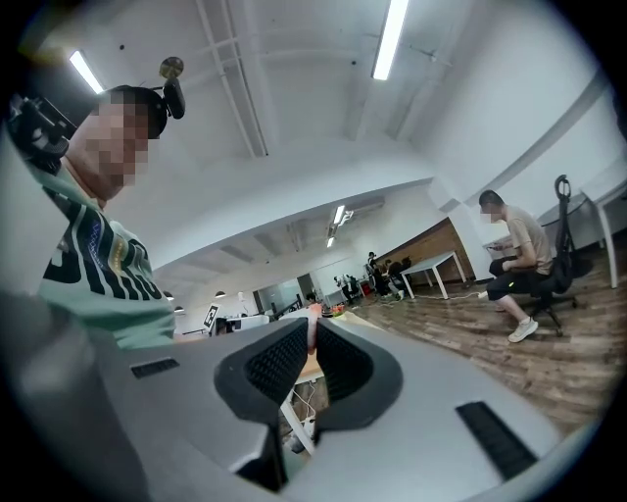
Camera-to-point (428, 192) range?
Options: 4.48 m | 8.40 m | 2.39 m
2.39 m

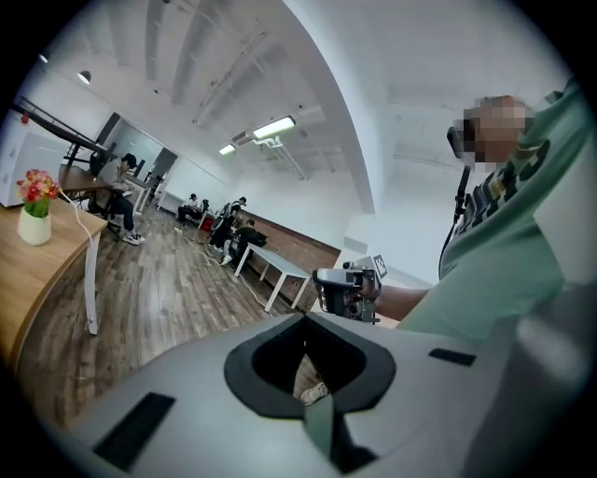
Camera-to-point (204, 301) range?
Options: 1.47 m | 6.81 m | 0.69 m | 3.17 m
1.47 m

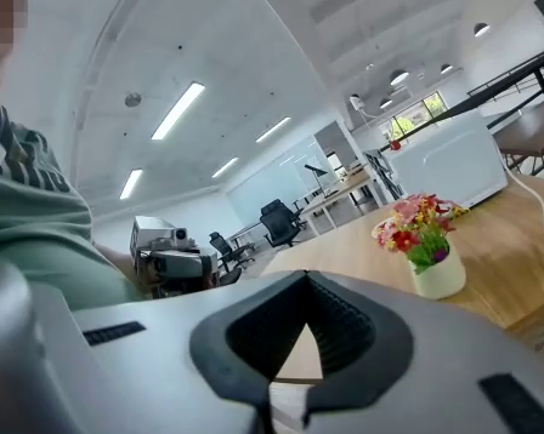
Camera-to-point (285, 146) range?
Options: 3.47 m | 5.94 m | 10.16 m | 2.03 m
5.94 m

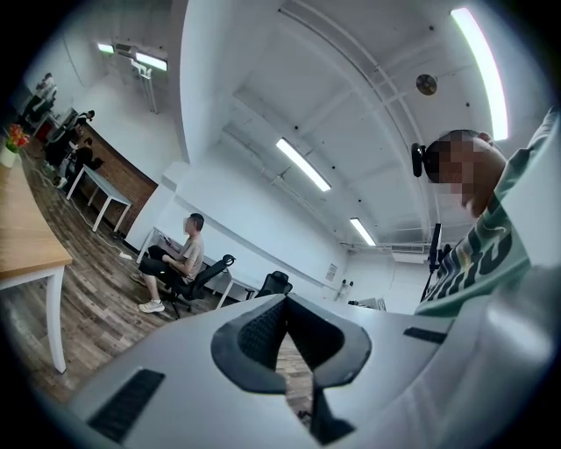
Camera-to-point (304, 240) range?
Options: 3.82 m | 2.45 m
3.82 m

